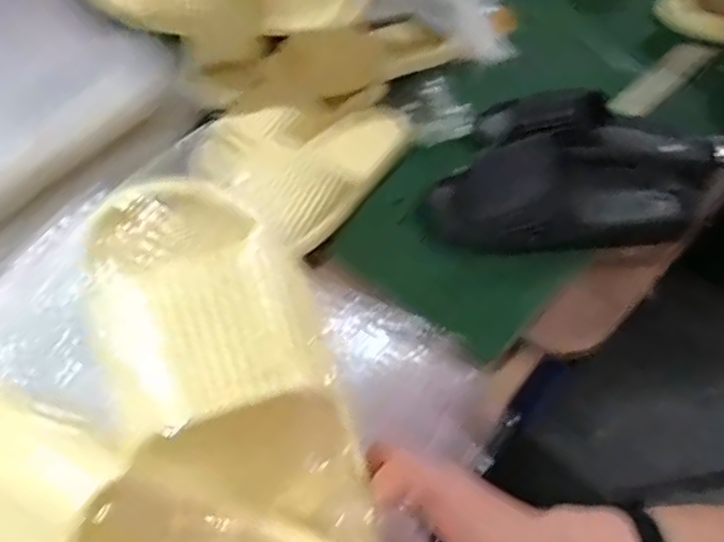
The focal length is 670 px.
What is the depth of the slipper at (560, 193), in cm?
72.9
